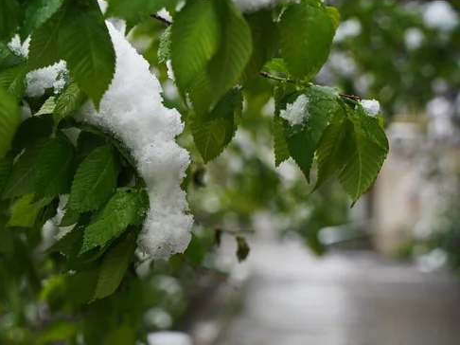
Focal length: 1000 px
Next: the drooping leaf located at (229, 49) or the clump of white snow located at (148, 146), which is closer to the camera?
The drooping leaf, by the look of it.
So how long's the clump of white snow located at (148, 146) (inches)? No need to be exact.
Around 7 in, longest side.
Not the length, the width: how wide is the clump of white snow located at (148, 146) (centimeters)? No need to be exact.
About 4 cm across.
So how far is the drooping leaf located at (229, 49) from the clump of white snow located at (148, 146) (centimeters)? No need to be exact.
Roughly 17 cm.
